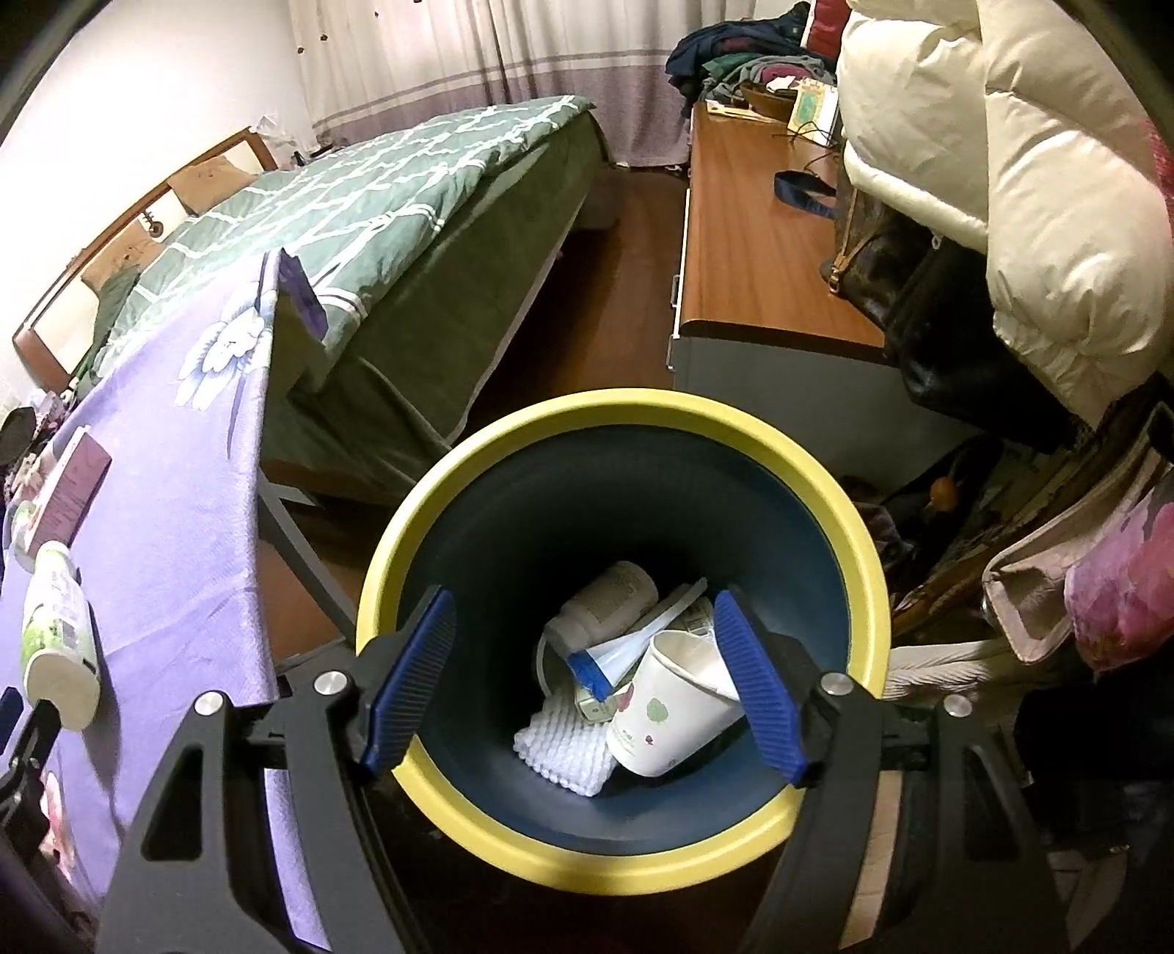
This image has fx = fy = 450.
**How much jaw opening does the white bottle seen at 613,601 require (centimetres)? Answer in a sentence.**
The width across the white bottle seen at 613,601 works out to 4.3 cm.

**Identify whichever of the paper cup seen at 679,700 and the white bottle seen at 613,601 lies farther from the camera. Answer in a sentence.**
Checking the paper cup seen at 679,700 against the white bottle seen at 613,601, the farther from the camera turns out to be the white bottle.

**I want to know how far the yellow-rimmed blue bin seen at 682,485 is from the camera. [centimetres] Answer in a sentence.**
The yellow-rimmed blue bin seen at 682,485 is at a depth of 25.4 cm.

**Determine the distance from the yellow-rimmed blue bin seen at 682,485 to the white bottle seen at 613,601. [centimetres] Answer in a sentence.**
As the crow flies, the yellow-rimmed blue bin seen at 682,485 to the white bottle seen at 613,601 is 11.4 cm.

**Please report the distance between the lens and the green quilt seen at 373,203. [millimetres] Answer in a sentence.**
The camera sees the green quilt seen at 373,203 at a depth of 852 mm.

